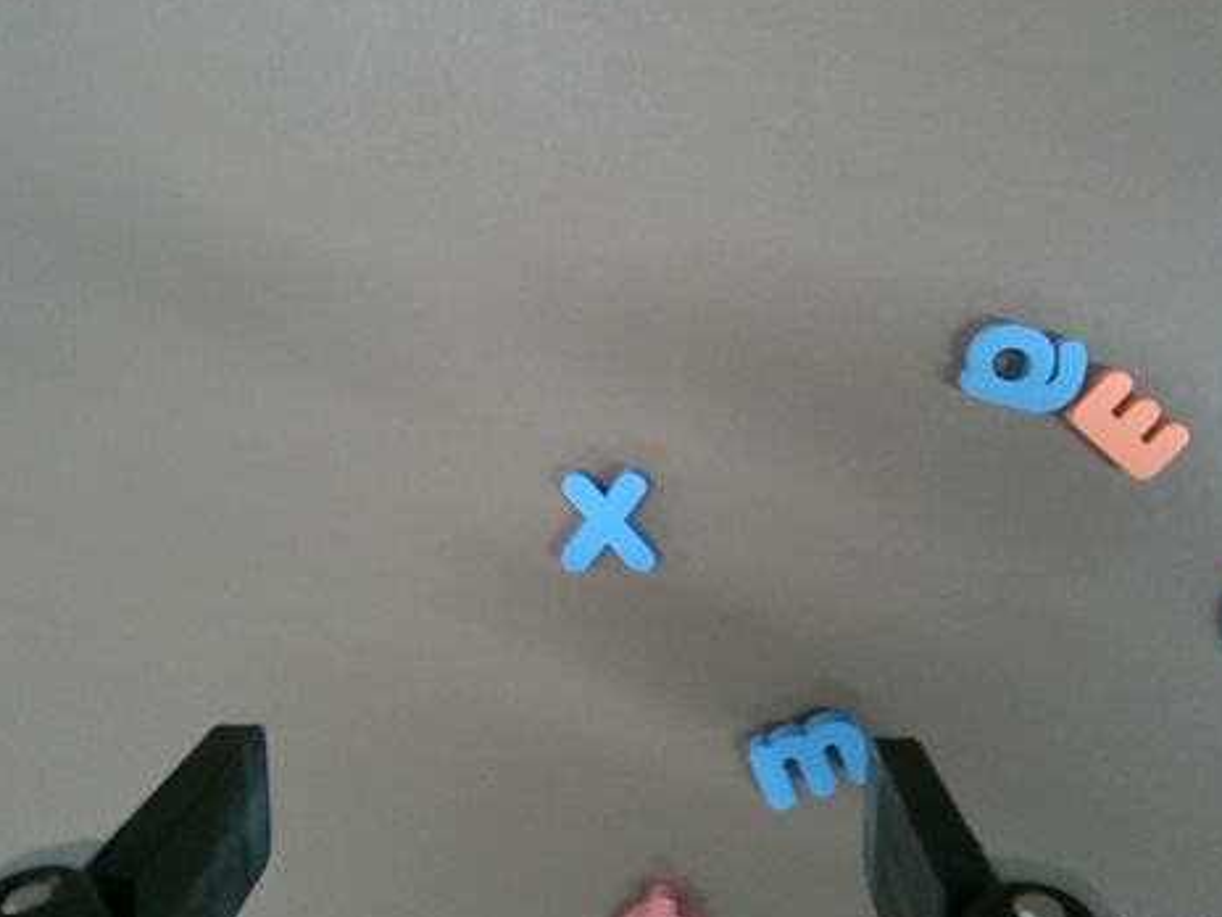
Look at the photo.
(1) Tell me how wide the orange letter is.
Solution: About 0.020 m, judging by the image.
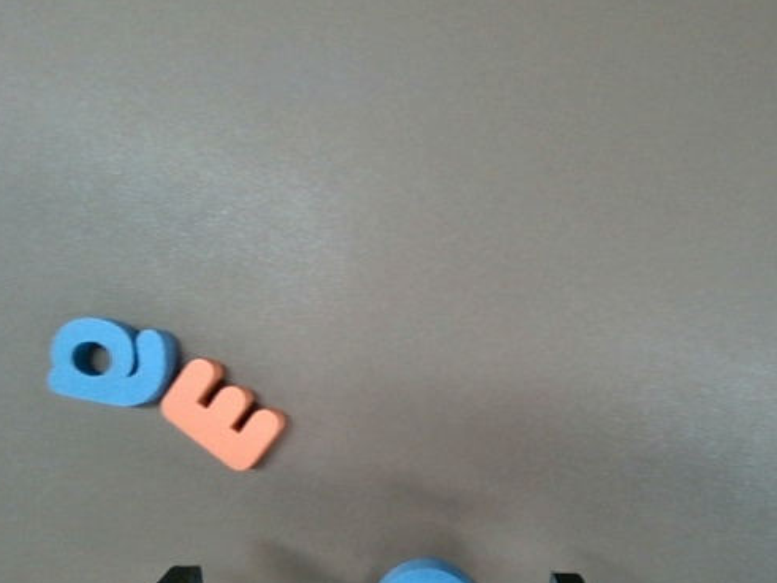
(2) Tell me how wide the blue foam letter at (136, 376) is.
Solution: About 0.023 m, judging by the image.
